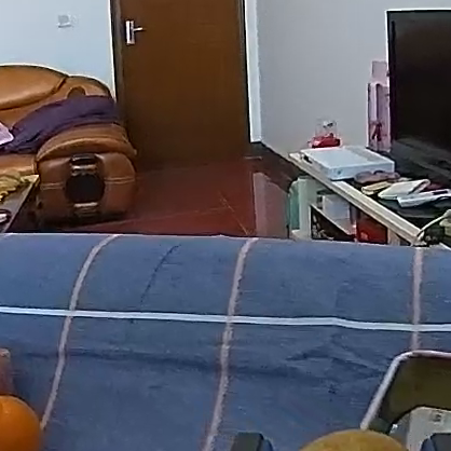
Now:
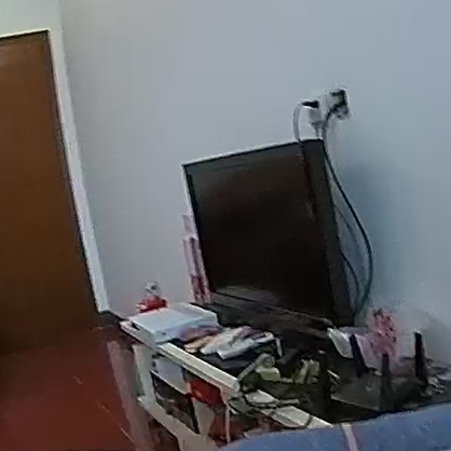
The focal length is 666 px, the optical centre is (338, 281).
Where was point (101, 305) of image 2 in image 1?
[255, 136]
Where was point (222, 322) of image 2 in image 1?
[399, 171]
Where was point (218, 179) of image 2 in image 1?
[425, 32]
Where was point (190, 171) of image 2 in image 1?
[394, 18]
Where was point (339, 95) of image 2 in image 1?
out of view
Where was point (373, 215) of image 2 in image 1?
out of view
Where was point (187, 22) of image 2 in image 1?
out of view
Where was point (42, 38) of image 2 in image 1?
out of view
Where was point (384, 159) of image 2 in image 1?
out of view
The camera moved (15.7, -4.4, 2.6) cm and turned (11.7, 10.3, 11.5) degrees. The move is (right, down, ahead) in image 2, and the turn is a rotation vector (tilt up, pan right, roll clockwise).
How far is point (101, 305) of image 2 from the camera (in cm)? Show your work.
Same point in image 1: (255, 136)
Lens distortion: too large to triangulate
Depth by eye: about 440.4 cm
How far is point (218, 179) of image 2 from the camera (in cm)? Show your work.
Same point in image 1: (425, 32)
Lens distortion: too large to triangulate
Depth by eye: about 195.3 cm
